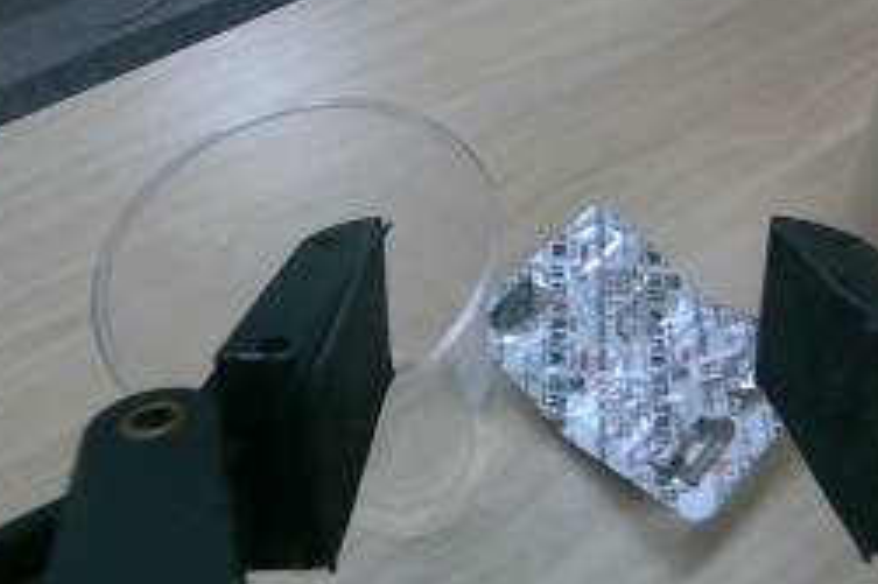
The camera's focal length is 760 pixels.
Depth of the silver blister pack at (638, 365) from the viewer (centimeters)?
20.4 centimeters.
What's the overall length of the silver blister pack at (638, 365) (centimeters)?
7.8 centimeters.
